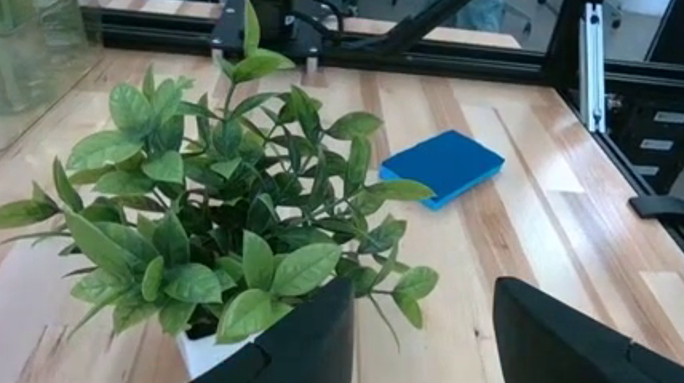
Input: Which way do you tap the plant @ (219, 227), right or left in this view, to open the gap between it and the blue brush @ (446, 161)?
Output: Left.
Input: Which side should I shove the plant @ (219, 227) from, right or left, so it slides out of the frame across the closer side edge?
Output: Right.
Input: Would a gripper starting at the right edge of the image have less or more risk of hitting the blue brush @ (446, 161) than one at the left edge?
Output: More.
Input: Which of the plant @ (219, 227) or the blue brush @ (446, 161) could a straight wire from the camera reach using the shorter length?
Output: The plant.
